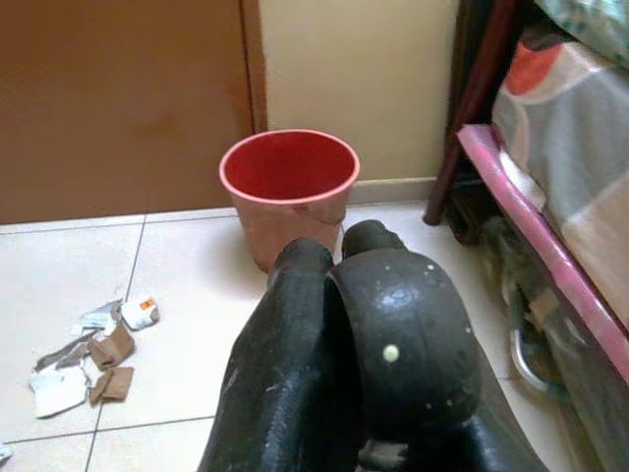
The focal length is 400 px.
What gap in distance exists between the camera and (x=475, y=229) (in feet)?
3.199

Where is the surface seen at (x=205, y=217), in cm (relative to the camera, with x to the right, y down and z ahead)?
(-30.1, -3.7, 111.5)

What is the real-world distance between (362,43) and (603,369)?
0.733 metres

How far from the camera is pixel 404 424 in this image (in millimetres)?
71

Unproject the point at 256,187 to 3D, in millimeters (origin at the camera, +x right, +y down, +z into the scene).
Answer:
(-139, -105, 962)

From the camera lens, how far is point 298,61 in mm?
861

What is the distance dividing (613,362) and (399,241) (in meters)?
0.600

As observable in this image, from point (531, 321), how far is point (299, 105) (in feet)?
2.218

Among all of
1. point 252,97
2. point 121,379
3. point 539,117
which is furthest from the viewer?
point 252,97

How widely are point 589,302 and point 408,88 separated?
59.5 centimetres

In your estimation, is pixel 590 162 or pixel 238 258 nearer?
pixel 590 162

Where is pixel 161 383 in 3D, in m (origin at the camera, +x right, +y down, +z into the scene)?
(-0.298, 0.298, 0.780)

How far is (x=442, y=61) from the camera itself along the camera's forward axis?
2.936ft

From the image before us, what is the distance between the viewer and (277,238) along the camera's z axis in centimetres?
84.4

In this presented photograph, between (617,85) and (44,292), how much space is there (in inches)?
45.58

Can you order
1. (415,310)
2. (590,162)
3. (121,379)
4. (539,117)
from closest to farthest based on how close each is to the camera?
(415,310)
(590,162)
(539,117)
(121,379)

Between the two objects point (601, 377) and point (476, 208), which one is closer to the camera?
point (601, 377)

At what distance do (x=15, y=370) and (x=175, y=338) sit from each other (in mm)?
309

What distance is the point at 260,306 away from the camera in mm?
77

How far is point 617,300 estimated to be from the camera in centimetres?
52.1

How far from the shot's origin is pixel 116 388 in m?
0.768

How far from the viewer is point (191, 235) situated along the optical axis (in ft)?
3.497

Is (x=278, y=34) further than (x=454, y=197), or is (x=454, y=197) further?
(x=454, y=197)
